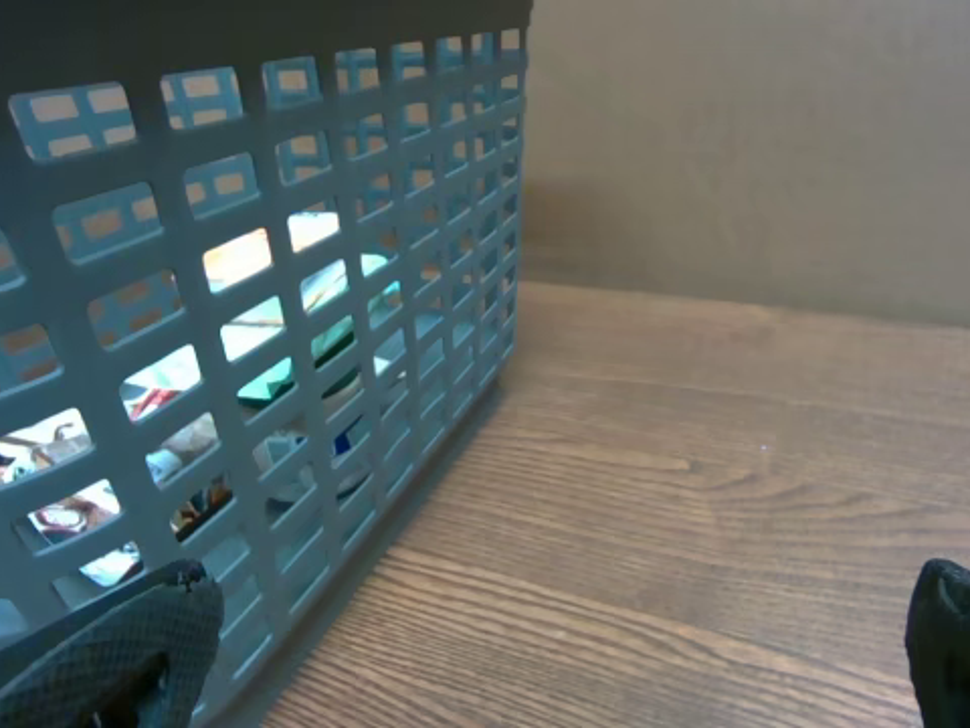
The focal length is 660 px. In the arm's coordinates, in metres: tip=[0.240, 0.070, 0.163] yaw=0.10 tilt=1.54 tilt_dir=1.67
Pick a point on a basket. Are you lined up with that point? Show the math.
Basket: at (207, 304)
Where the gripper would land if lowered straight down: below the picture
Gap right in the picture ≈ -0.101 m
Gap up in the picture ≈ 0.109 m
Picture right, in the arm's axes = (cos(yaw), sin(yaw)) = (cos(0.10), sin(0.10)) = (0.995, 0.100)
Picture up, in the arm's axes = (-sin(yaw), cos(yaw)) = (-0.100, 0.995)
Move = gap right · picture right + gap up · picture up = -0.101 · (0.995, 0.100) + 0.109 · (-0.100, 0.995) = (-0.111, 0.098) m
New position = tip + move = (0.240, 0.070) + (-0.111, 0.098) = (0.129, 0.168) m
Distance to move = √((-0.111)² + 0.098²) = 0.148 m
Lined up (within 0.02 m)? 0.148 ≥ 0.02, so no
